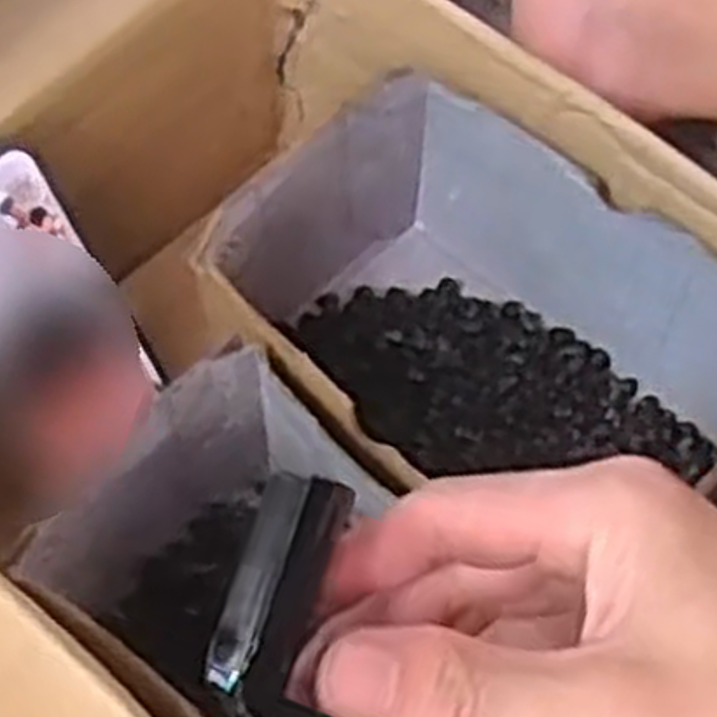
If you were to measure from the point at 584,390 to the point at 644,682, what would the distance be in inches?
13.51

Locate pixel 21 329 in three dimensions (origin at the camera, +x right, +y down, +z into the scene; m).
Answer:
(-0.130, -0.011, 0.536)

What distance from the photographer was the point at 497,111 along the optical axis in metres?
0.576

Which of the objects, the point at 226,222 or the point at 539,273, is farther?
the point at 539,273

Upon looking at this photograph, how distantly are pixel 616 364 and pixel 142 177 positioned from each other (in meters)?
0.227

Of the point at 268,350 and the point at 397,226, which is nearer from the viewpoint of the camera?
the point at 268,350

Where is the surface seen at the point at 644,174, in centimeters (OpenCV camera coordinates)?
(11.3, -7.3, 55.0)

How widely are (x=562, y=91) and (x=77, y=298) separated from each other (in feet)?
0.693

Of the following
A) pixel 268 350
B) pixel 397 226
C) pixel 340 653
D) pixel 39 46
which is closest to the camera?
pixel 340 653

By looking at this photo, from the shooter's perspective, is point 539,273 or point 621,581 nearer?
point 621,581

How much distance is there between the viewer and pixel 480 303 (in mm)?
633

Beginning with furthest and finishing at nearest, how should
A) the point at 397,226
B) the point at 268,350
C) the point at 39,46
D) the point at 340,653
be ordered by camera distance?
the point at 397,226 → the point at 39,46 → the point at 268,350 → the point at 340,653

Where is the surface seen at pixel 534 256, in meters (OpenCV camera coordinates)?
(0.078, -0.045, 0.613)

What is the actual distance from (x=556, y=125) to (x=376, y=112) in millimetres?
77

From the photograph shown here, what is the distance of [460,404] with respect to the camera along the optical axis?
23.58 inches

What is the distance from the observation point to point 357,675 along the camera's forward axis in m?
0.269

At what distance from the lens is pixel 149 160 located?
61.8cm

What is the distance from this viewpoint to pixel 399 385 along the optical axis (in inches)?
23.57

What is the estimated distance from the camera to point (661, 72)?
0.629 metres

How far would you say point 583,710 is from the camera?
0.271 metres

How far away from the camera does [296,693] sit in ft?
1.089

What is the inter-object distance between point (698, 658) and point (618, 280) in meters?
0.327
